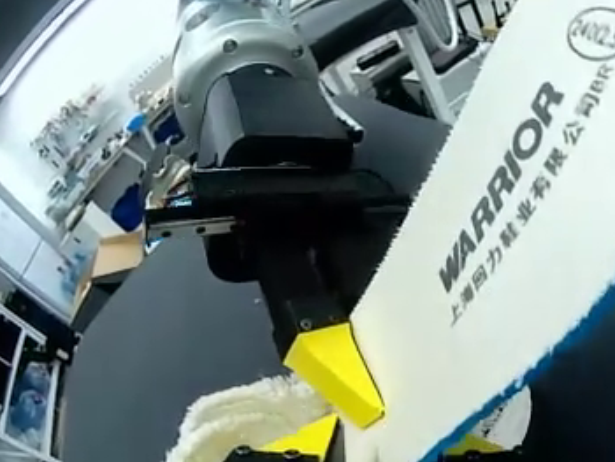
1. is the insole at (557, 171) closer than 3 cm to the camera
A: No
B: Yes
A
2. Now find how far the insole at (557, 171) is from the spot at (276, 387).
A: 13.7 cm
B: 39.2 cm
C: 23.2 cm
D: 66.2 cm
A
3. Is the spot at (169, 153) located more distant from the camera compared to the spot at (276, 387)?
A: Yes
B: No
A
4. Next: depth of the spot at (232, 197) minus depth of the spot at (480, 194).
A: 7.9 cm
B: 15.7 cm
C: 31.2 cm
A
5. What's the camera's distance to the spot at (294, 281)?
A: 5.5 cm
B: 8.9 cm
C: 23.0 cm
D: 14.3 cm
D
